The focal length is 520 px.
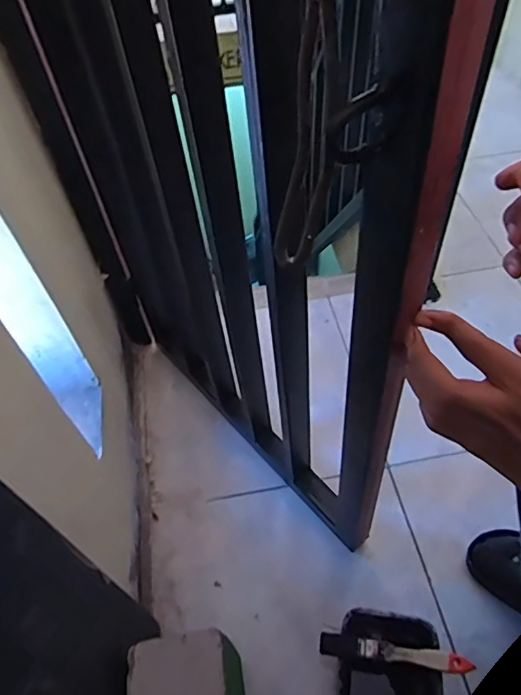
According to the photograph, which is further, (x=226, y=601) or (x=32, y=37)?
(x=226, y=601)

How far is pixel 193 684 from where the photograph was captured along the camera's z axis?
518 millimetres

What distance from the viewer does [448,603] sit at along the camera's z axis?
2.449ft

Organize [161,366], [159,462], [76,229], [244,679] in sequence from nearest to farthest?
[244,679], [76,229], [159,462], [161,366]

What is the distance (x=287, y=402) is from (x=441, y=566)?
38.1 centimetres

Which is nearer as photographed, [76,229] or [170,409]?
[76,229]

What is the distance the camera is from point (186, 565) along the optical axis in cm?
79.4

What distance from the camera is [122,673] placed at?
1.688 ft

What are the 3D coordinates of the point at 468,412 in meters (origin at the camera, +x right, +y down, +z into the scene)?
(0.143, 0.045, 0.357)

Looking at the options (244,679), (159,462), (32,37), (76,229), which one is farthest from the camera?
(159,462)

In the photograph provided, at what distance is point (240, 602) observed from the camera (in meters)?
0.769

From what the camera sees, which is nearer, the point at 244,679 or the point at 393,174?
the point at 393,174

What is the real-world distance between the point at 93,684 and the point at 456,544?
56.4 centimetres

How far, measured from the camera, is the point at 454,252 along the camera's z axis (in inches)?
47.05

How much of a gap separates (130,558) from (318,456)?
12.60 inches

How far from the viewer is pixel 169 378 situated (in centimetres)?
100.9

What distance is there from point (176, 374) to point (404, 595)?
21.63 inches

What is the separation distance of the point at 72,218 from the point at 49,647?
587mm

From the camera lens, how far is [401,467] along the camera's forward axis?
867mm

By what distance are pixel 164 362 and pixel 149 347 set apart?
66 mm

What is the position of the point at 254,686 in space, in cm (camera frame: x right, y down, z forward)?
(-0.8, 46.3, 70.7)

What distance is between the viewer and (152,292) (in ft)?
2.988

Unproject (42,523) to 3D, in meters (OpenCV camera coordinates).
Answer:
(-0.176, 0.142, 0.419)
